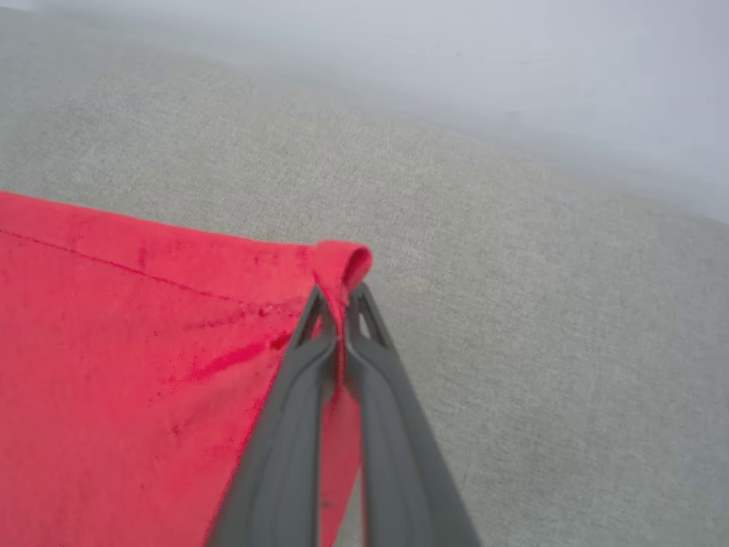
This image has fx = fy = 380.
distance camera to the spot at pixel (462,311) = 25.4 centimeters.
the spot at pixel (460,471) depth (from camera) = 21.6 centimeters.
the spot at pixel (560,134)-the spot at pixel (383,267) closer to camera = The spot at pixel (383,267).
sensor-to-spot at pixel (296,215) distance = 27.3 centimeters.
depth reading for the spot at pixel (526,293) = 26.6 centimeters.
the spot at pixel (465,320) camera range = 25.2 centimeters.
